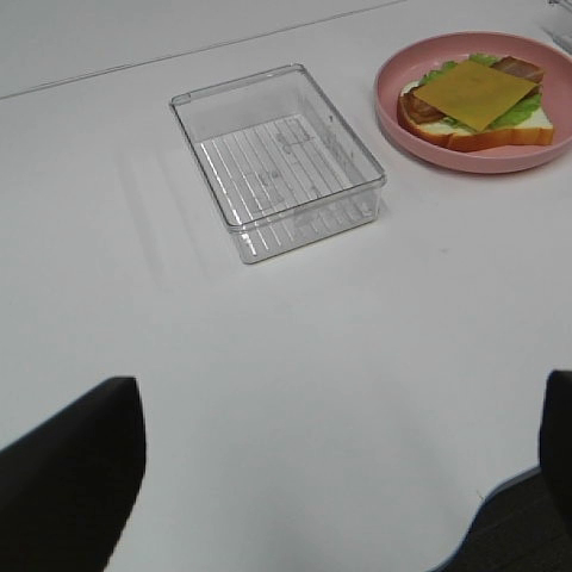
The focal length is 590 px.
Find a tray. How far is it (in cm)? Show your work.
Location: (277, 161)
Opposite edges: (209, 189), (348, 124)
Size in pixels = sqrt((348 - 209)**2 + (189 - 124)**2) = 153 px
Actual size ~ 13.8 cm
Distance = focal length * actual size / size in pixels = 590 * 13.8 / 153 = 53.2 cm
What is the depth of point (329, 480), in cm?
35.6
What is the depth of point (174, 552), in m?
0.332
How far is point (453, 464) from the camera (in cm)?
36.0
